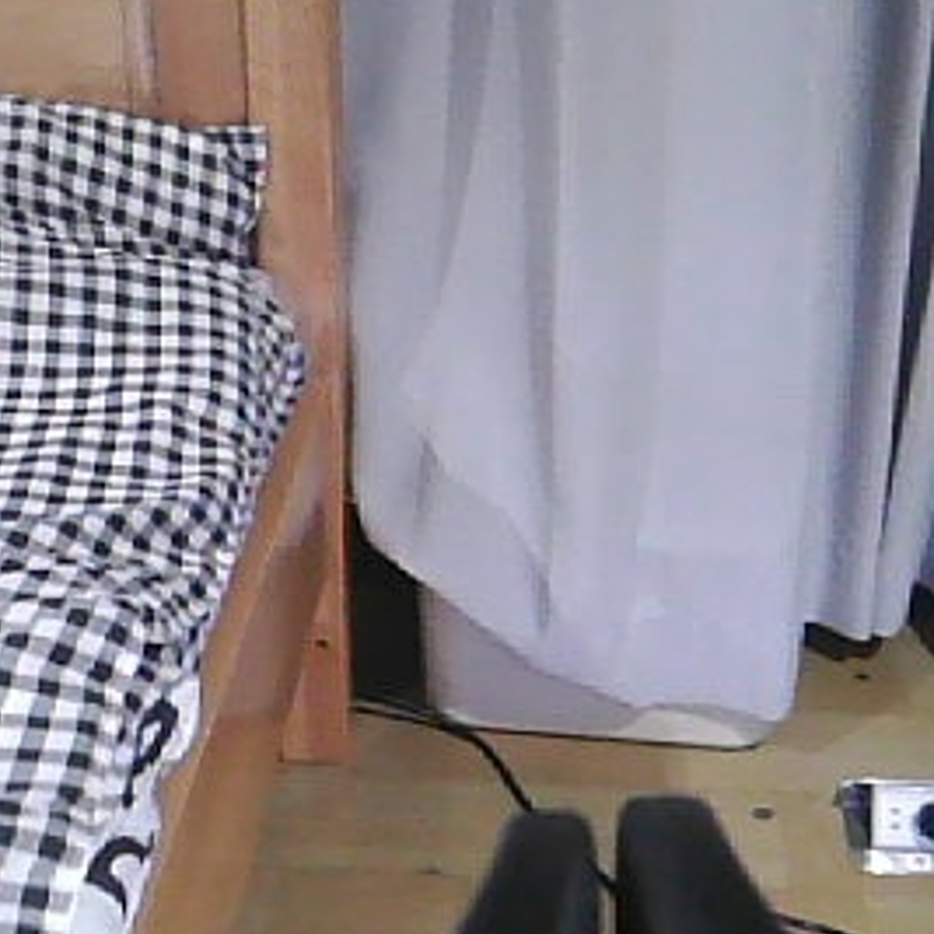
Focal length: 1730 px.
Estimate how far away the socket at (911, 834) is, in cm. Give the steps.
Physical size: about 8.0 cm
Edges: (911, 781), (911, 872)
Size in the image = 872 - 781 = 91 px
Distance = focal length * physical size / size in the image = 1730 * 8.0 / 91 = 152.1 cm
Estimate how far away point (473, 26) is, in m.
1.38
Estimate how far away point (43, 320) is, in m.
1.10
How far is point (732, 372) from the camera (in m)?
1.47
